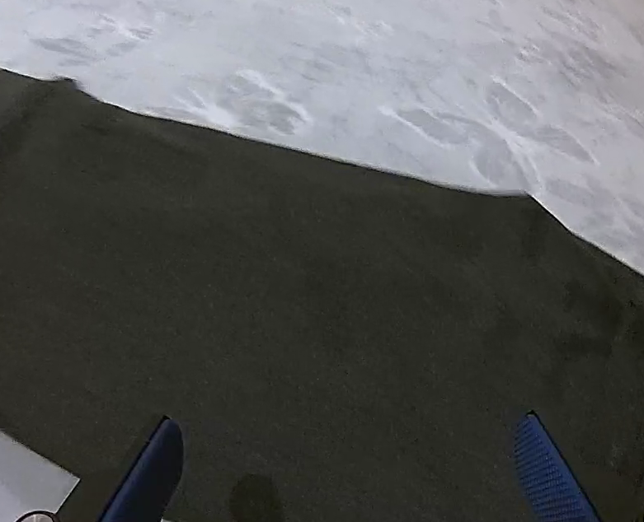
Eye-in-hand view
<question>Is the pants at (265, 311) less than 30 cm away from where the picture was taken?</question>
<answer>yes</answer>
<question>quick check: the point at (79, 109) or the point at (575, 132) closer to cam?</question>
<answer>the point at (79, 109)</answer>
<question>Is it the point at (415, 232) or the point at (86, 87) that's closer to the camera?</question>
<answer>the point at (415, 232)</answer>
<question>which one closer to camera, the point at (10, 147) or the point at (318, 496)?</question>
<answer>the point at (318, 496)</answer>
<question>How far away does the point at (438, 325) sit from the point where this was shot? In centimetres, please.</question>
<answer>21.6 cm</answer>
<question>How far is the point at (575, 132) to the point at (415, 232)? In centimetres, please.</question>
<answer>22.2 cm</answer>
